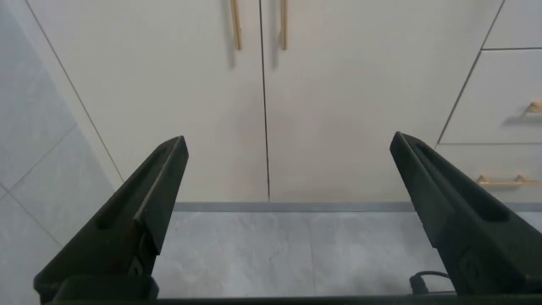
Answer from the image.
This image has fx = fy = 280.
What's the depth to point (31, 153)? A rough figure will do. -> 511 mm
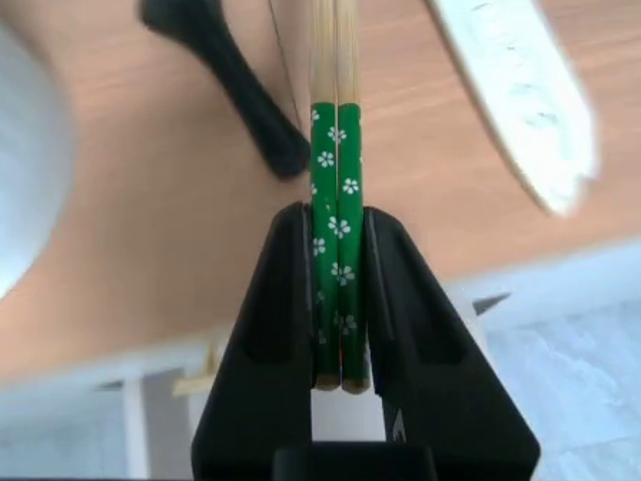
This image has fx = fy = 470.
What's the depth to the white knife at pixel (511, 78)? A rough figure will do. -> 244 mm
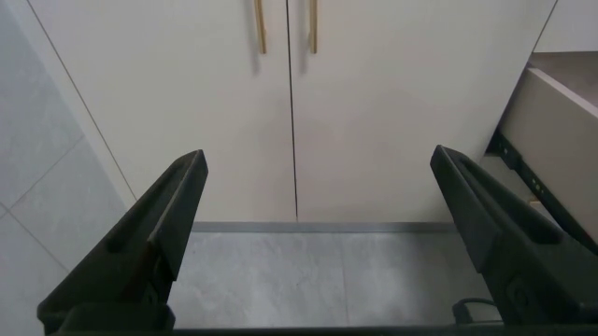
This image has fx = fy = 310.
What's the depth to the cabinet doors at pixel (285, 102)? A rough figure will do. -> 559 mm
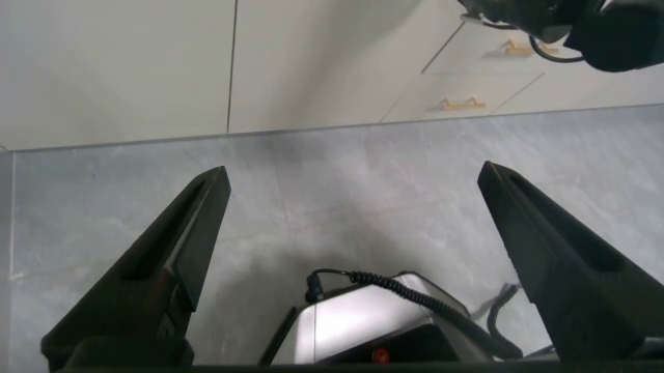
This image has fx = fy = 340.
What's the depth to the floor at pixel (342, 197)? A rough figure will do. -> 920 mm
